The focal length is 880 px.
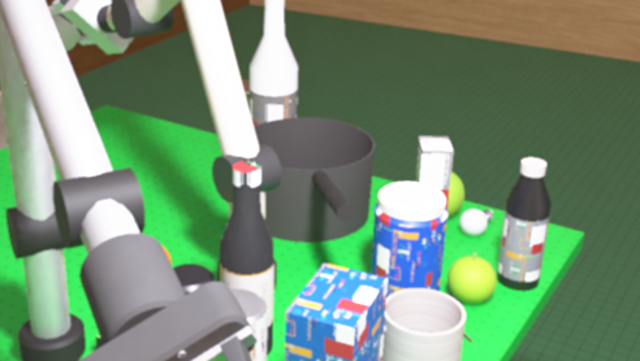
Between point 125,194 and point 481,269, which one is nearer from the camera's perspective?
point 125,194

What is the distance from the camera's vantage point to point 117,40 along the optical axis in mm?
1270

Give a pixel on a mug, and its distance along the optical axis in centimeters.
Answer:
(419, 353), 93.4 centimeters

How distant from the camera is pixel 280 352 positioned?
1025 millimetres

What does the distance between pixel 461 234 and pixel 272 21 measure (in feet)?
1.407

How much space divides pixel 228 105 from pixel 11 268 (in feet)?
1.268

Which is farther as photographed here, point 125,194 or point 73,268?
point 73,268

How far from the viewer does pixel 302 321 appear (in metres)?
0.812

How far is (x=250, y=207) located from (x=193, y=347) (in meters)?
0.377

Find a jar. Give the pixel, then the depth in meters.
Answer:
(409, 236), 1.062 meters

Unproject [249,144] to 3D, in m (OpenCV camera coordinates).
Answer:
(-0.086, -0.043, 1.062)

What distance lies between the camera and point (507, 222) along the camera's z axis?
1.138 metres

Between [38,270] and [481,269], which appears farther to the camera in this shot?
[481,269]

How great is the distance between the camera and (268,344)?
1.014 m

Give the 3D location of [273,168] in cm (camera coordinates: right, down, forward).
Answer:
(-5.6, -1.5, 107.1)

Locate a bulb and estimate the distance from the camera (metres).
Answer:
(475, 221), 1.270 metres

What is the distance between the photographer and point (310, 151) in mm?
1407

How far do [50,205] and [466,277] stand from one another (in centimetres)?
51.0

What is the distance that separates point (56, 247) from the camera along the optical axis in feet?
3.052

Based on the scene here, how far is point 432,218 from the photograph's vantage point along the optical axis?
106.3cm

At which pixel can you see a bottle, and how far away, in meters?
(524, 229), 1.125 meters
